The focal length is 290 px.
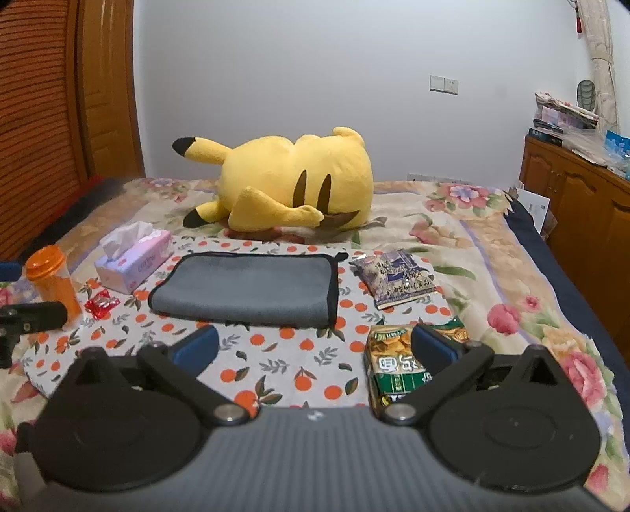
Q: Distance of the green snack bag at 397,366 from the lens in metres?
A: 0.30 metres.
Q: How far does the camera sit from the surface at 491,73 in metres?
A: 1.21 metres.
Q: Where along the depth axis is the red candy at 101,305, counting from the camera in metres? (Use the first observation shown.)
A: 0.41 metres.
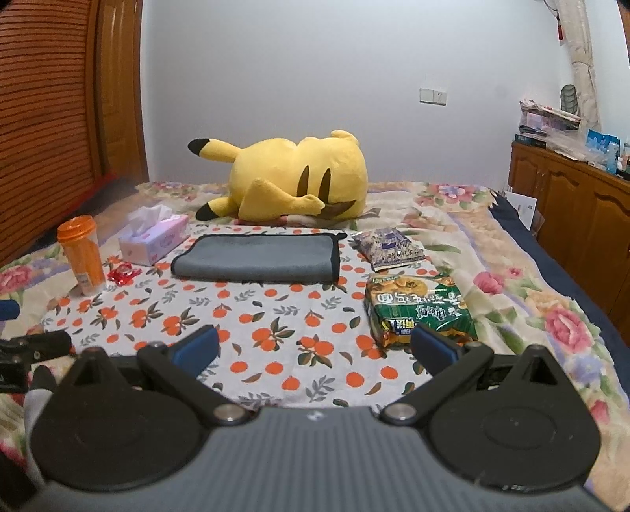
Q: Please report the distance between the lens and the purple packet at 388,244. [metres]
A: 0.55 metres.
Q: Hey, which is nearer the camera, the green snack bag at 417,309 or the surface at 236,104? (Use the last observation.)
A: The green snack bag at 417,309.
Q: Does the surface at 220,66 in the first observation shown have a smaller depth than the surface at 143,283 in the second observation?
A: No.
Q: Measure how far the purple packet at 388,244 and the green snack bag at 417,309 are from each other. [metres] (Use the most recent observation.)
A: 0.21 metres.
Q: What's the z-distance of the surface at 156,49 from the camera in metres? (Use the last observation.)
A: 1.44 metres.
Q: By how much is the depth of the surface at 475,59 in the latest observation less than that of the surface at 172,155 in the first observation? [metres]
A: 0.44 metres.
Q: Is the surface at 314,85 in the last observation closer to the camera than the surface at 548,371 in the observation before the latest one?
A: No.
